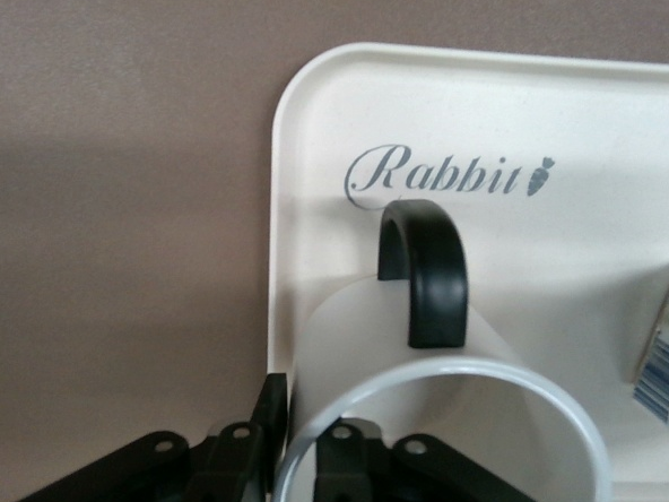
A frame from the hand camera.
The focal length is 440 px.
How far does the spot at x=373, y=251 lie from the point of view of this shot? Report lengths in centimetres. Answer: Around 19.0 cm.
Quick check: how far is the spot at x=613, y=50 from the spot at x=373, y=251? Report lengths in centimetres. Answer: Around 12.6 cm.
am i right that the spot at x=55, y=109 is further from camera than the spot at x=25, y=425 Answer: No.
